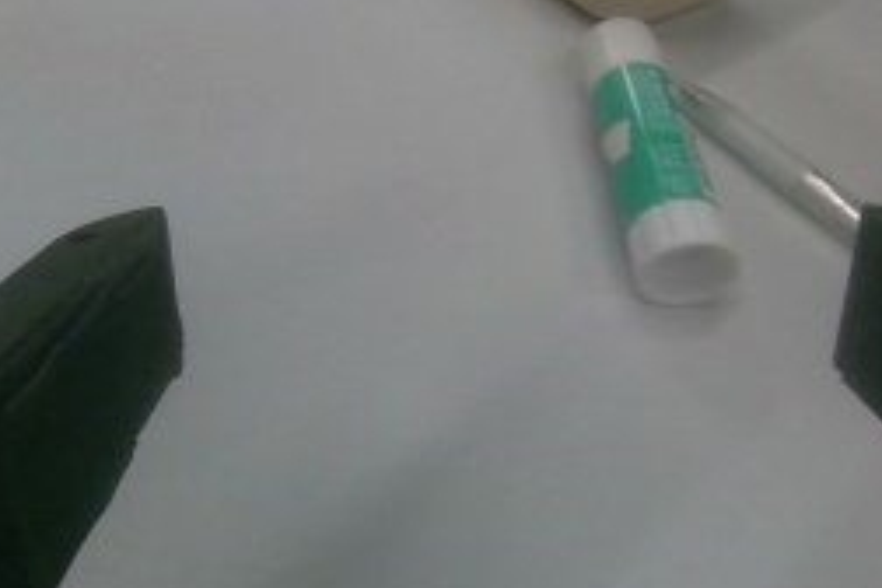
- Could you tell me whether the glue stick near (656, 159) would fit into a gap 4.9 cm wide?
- Yes.
